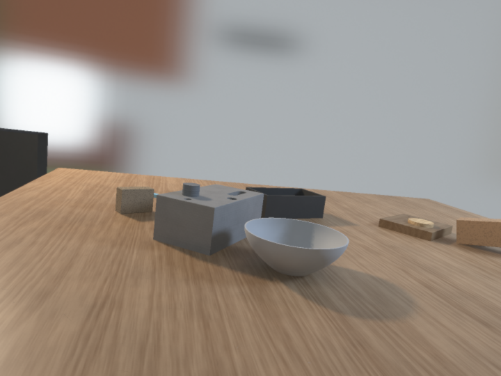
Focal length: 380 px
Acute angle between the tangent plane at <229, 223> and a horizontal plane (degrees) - 90 deg
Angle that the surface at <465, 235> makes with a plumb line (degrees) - 0 deg
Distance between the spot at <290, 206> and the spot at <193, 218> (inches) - 11.0 inches
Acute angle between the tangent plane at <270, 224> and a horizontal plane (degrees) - 70 deg
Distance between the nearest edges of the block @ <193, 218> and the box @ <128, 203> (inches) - 3.7 inches
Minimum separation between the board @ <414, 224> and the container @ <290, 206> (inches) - 4.3 inches
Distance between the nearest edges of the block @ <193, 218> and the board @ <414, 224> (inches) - 10.8 inches
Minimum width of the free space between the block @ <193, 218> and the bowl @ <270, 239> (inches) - 1.3 inches
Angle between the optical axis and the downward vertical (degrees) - 81 deg
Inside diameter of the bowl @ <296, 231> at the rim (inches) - 4.8 inches
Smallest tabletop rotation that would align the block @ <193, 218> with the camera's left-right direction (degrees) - 65 deg
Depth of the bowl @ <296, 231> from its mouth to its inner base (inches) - 1.6 inches
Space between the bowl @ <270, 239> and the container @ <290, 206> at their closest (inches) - 6.6 inches
